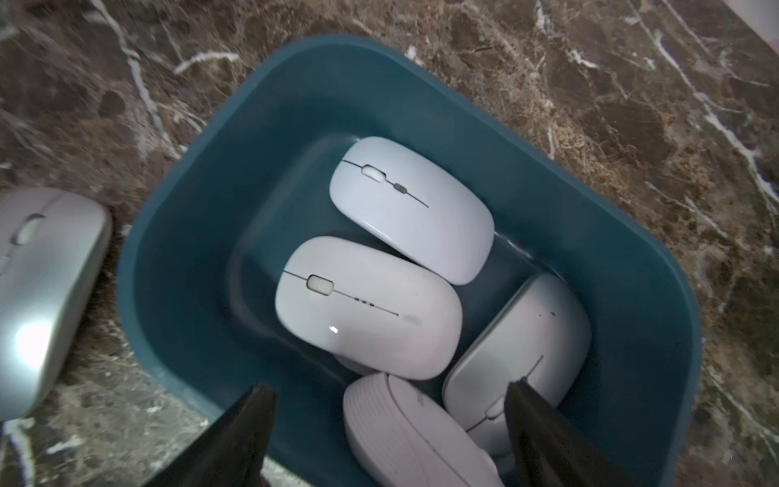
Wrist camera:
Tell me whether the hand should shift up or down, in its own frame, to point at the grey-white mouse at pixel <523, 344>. down
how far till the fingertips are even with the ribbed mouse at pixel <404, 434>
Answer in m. 0.008 m
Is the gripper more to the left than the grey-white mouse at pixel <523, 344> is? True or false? true
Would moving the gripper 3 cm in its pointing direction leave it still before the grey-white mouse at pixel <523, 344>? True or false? true
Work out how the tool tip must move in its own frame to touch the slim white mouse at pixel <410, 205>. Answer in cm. right: 1.3 cm, up: 3.4 cm and forward: 9.2 cm
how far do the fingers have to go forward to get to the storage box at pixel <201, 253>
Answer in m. 0.057 m
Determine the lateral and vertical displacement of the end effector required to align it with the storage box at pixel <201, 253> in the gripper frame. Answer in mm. left: 94 mm and up: 23 mm
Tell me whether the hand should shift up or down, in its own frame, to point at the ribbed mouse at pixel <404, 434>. down
